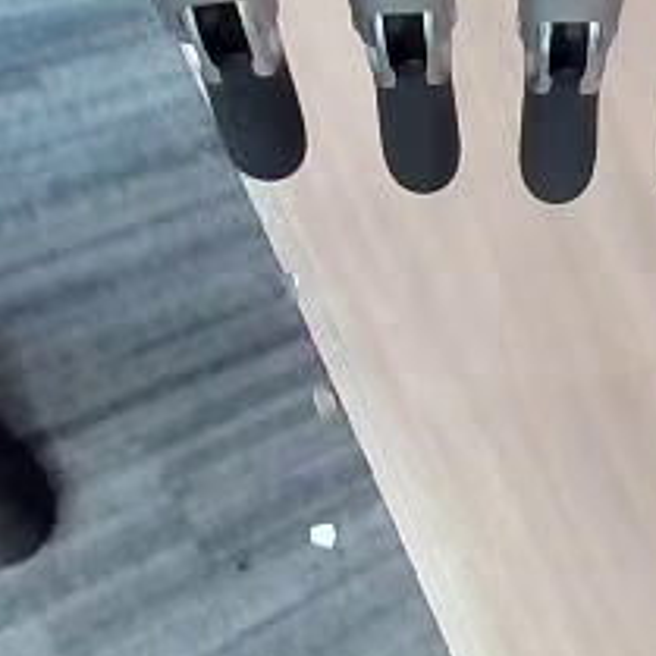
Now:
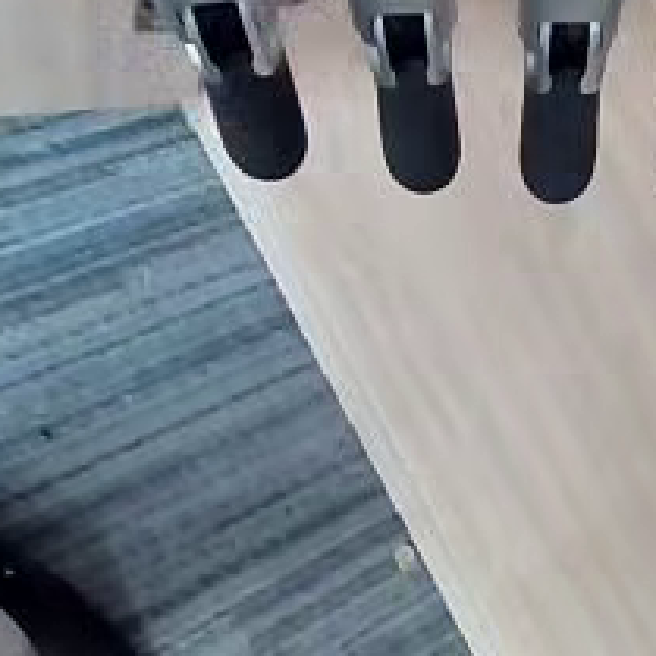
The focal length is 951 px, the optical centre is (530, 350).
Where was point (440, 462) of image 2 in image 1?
[367, 309]
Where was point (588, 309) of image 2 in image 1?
hidden
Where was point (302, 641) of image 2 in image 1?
[215, 474]
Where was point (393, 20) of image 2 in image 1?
on the gripper
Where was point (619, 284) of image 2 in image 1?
hidden
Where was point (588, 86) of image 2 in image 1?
on the gripper
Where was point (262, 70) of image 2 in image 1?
on the gripper
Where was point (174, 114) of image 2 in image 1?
out of view
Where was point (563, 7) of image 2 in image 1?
on the gripper
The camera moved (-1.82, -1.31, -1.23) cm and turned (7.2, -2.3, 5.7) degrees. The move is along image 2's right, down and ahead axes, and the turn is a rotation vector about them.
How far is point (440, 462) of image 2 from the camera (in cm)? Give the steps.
Match in image 1: (367, 309)
Lens distortion: small
Corrected for the turn = (367, 309) rotated by (-7.2, 2.3, -5.7) degrees = (408, 443)
Disparity in x = 408 − 440 = -32 px
Pixels from centre = 408 − 530 = -122 px
Depth = (focal length × move right − pixels from centre × move ahead) / disparity = (951 × (-1.82) − (-122) × (-1.23)) / (-32) = (-1730.82 − 150.06) / (-32) = -1880.88 / (-32) = 58.8 cm
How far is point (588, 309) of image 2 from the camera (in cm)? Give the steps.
Match in image 1: hidden, so can't triangulate
Depth by eye ≈ 64.1 cm
